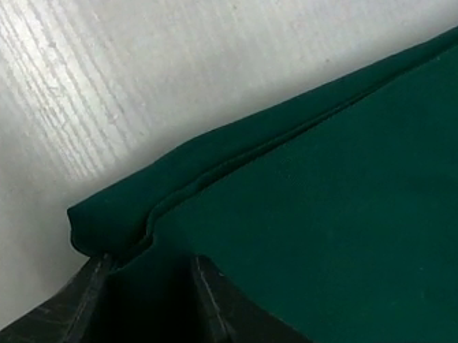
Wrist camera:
To be level with the green cloth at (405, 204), the gripper must still advance 3 cm.
The lateral shift required before the jaws line up with the green cloth is 9 cm right.
